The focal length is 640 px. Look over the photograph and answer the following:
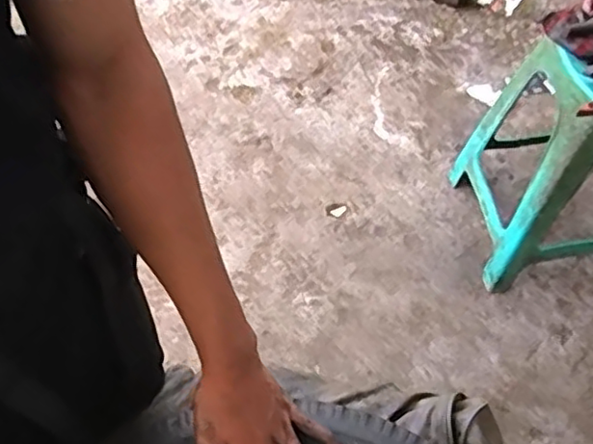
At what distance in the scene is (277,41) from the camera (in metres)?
1.815

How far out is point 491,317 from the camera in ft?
4.380

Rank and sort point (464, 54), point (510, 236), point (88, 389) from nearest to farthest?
point (88, 389) < point (510, 236) < point (464, 54)

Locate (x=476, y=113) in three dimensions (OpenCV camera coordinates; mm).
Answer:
(443, -257, 1661)

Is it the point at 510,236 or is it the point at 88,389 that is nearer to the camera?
the point at 88,389

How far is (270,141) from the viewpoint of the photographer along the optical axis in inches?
63.15

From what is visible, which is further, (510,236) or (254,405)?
(510,236)

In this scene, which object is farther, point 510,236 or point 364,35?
point 364,35

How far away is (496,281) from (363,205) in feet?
1.121

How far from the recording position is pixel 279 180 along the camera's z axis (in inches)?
60.55

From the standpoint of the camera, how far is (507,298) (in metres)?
1.365

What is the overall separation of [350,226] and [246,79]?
1.699 feet

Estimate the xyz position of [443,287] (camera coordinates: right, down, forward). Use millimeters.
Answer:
(312, 146, 1374)

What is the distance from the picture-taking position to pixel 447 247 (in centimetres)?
142.3

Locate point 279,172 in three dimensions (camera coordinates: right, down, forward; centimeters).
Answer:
(-4.3, -10.7, 154.9)

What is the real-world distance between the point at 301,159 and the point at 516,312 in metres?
0.608

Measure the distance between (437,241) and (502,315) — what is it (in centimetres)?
21.4

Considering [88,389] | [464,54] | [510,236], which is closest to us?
[88,389]

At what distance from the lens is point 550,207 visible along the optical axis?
119.4 centimetres

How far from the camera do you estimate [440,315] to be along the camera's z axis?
1.343m

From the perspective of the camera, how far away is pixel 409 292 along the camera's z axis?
137.1 cm

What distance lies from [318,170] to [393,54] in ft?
1.447

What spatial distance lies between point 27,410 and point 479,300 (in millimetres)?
1102
